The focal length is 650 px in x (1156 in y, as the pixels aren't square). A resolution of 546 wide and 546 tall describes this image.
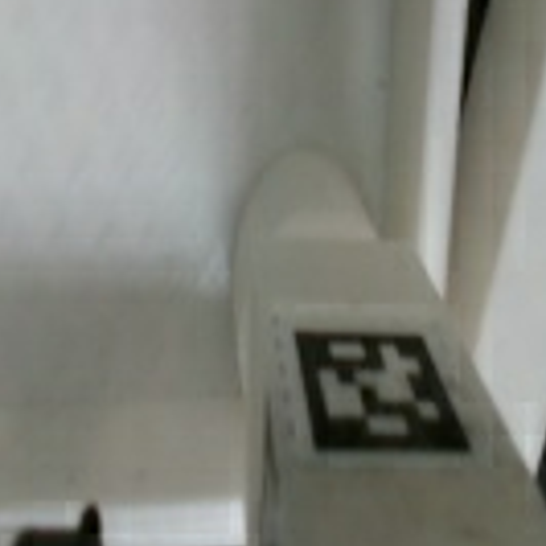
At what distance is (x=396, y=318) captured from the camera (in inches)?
3.97

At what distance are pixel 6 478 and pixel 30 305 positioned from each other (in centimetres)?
2.3

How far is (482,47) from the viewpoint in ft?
0.48

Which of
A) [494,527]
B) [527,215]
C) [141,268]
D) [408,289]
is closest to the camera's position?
[494,527]

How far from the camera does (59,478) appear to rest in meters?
0.14

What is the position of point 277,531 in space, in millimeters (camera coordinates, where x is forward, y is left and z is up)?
(77, -1, -17)

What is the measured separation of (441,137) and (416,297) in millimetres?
26

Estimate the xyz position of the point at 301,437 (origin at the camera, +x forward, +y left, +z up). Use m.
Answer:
(0.080, -0.004, -0.011)

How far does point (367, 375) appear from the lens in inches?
3.52

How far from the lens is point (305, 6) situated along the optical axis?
0.467 feet

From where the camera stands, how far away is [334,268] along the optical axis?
111 millimetres

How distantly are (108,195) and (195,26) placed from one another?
0.095 feet

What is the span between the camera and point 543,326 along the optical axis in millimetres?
135

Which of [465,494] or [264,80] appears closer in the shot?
[465,494]

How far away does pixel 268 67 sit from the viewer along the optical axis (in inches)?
5.69

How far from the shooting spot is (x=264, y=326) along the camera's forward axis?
0.10 meters

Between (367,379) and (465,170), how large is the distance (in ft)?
0.23

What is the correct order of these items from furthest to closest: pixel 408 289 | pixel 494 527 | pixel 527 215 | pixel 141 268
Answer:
pixel 141 268 → pixel 527 215 → pixel 408 289 → pixel 494 527

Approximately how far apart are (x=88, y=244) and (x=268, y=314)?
0.06 metres

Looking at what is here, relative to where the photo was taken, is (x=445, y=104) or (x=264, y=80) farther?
(x=264, y=80)

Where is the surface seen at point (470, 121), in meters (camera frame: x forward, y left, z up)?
(0.147, -0.046, 0.020)

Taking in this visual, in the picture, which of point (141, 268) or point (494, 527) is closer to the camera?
point (494, 527)

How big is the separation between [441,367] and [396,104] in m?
0.06
